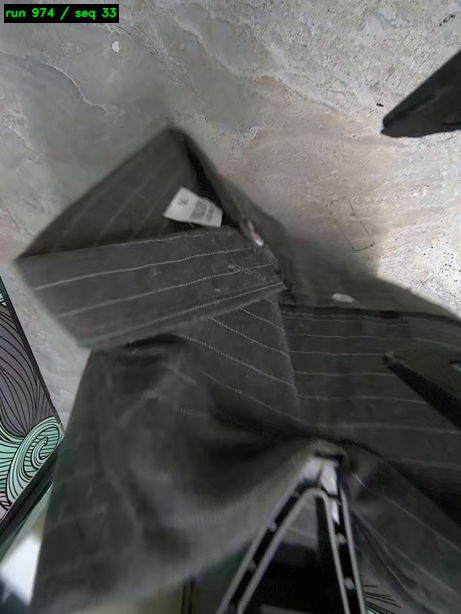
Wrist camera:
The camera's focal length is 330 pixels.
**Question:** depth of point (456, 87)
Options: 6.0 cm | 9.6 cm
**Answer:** 6.0 cm

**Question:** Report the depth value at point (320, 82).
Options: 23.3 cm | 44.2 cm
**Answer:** 23.3 cm

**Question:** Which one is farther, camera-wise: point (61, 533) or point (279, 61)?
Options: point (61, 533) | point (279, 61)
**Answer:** point (279, 61)

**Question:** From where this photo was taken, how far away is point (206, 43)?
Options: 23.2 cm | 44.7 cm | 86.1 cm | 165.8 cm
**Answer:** 23.2 cm

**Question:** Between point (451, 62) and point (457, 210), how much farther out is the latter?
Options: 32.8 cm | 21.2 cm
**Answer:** 21.2 cm

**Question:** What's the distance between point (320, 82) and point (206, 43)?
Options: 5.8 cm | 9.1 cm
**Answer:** 9.1 cm

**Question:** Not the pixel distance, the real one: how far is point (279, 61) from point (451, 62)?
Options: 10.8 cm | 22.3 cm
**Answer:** 22.3 cm

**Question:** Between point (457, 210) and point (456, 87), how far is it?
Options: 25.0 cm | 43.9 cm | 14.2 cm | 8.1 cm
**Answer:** 25.0 cm

